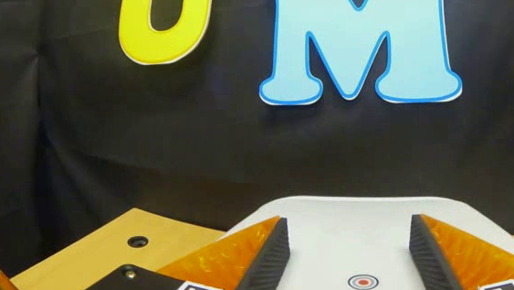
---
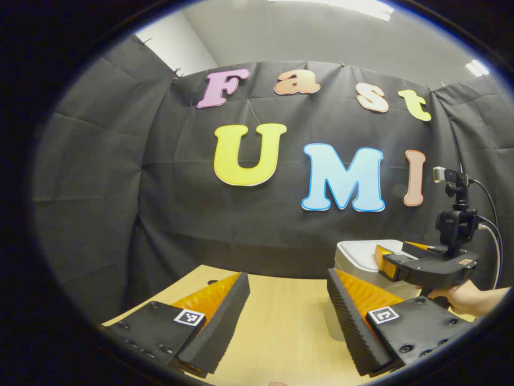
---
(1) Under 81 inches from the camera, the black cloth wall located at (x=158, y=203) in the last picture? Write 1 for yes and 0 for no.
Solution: 1
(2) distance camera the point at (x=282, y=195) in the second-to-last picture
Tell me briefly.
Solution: About 22.6 inches from the camera.
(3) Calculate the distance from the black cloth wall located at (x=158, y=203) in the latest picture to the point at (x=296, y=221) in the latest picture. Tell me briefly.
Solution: roughly 29.1 inches
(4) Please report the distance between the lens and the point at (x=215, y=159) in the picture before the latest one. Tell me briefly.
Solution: Looks like 23.6 inches.
